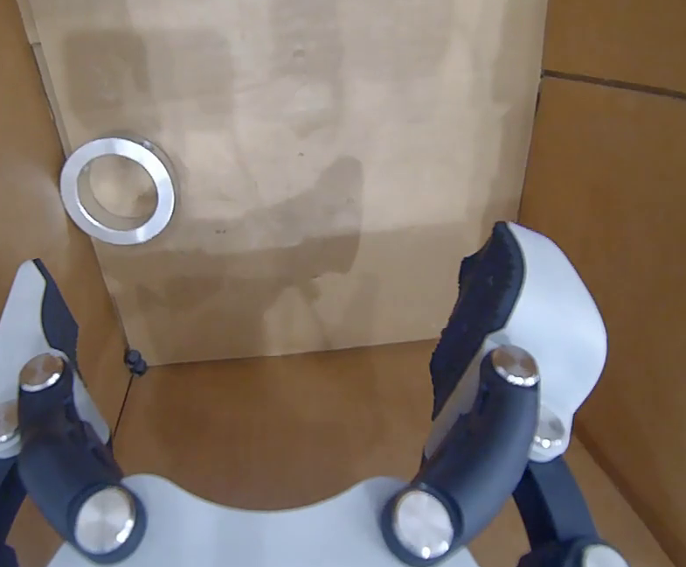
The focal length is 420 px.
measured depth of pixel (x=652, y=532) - 17 centimetres
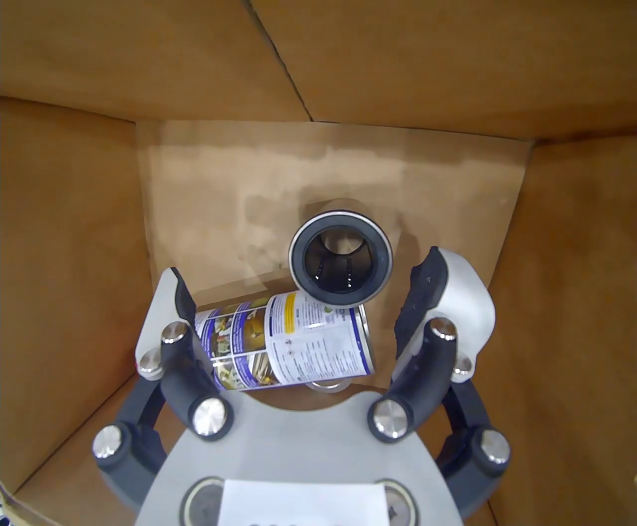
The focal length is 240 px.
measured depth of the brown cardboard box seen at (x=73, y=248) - 16 centimetres
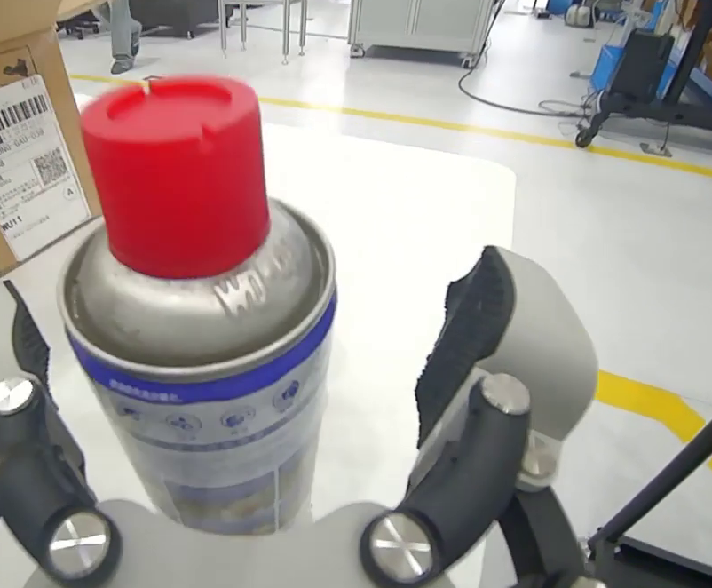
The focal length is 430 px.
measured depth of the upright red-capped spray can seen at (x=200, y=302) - 8 centimetres
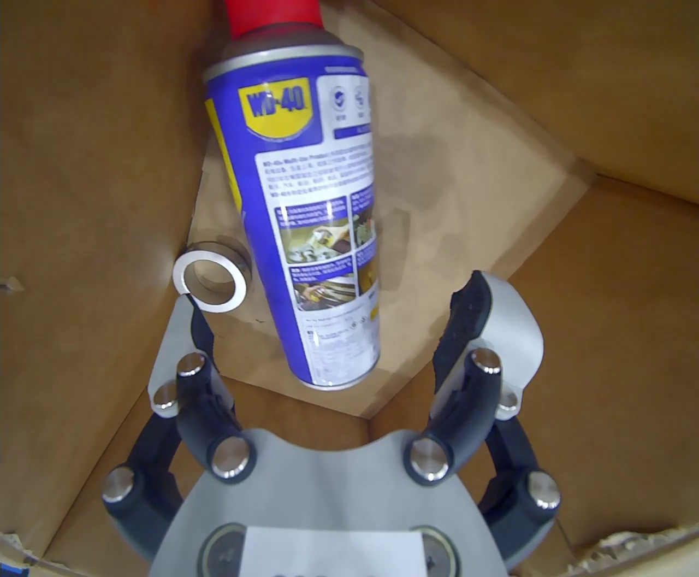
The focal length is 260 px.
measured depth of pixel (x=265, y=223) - 10 centimetres
